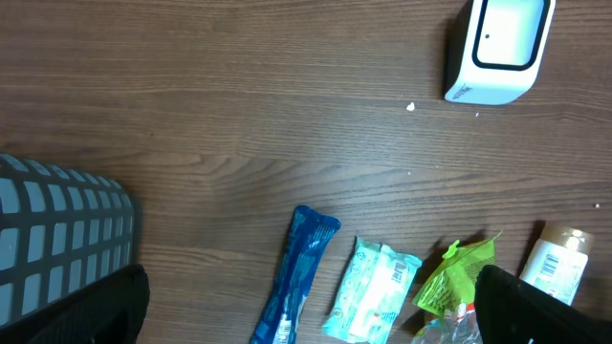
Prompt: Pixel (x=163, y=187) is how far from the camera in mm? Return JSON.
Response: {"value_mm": 416}

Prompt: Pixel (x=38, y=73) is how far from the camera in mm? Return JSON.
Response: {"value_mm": 430}

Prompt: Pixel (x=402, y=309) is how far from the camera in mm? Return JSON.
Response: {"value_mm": 401}

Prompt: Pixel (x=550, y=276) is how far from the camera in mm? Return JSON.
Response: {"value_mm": 365}

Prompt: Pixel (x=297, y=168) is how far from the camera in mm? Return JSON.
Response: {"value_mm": 414}

